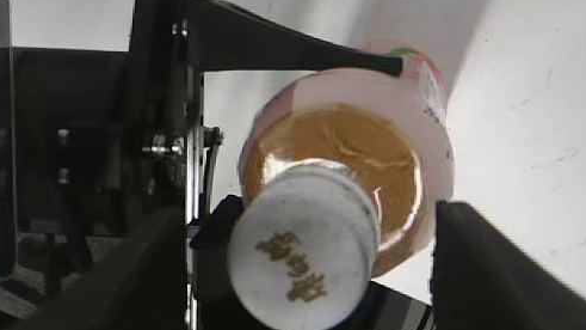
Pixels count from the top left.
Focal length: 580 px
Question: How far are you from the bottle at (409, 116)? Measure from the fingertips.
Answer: 0.052 metres

